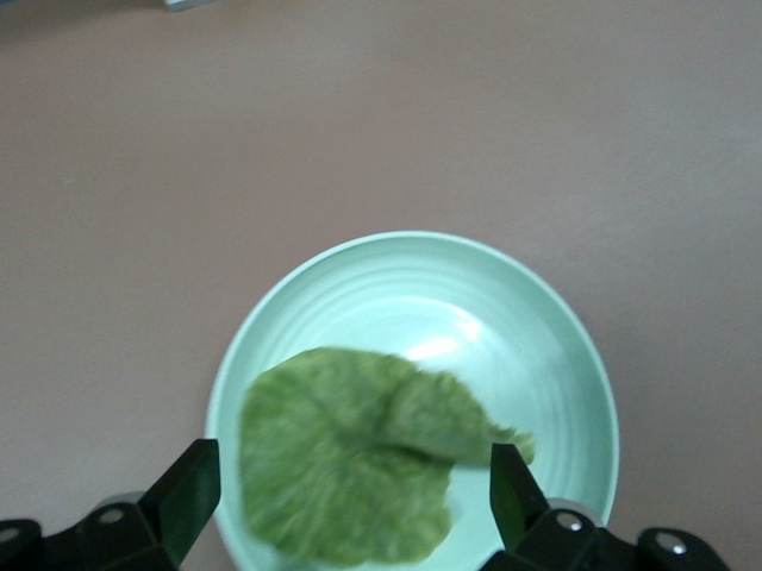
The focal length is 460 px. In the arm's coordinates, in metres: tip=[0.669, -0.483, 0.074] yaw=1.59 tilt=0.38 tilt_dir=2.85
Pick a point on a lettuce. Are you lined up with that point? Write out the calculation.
Lettuce: pixel (356, 471)
Where the gripper would land: (349, 452)
Offset right in the picture ≈ 0.004 m
Offset up in the picture ≈ -0.009 m
Picture right, in the arm's axes = (cos(yaw), sin(yaw)) = (cos(1.59), sin(1.59)) = (-0.019, 1.000)
Picture up, in the arm's axes = (-sin(yaw), cos(yaw)) = (-1.000, -0.019)
Move = offset right × picture right + offset up × picture up = 0.004 × (-0.019, 1.000) + (-0.009) × (-1.000, -0.019) = (0.009, 0.004) m
New position = tip + move = (0.669, -0.483) + (0.009, 0.004) = (0.678, -0.479) m
Distance to move = √(0.009² + 0.004²) = 0.010 m
Lined up (within 0.02 m)? 0.010 < 0.02, so yes
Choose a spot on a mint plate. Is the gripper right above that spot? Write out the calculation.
Mint plate: pixel (537, 322)
Where the gripper would land: (349, 452)
Offset right in the picture ≈ 0.101 m
Offset up in the picture ≈ 0.064 m
Picture right, in the arm's axes = (cos(yaw), sin(yaw)) = (cos(1.59), sin(1.59)) = (-0.019, 1.000)
Picture up, in the arm's axes = (-sin(yaw), cos(yaw)) = (-1.000, -0.019)
Move = offset right × picture right + offset up × picture up = 0.101 × (-0.019, 1.000) + 0.064 × (-1.000, -0.019) = (-0.066, 0.100) m
New position = tip + move = (0.669, -0.483) + (-0.066, 0.100) = (0.603, -0.383) m
Distance to move = √((-0.066)² + 0.100²) = 0.120 m
Lined up (within 0.02 m)? 0.120 ≥ 0.02, so no
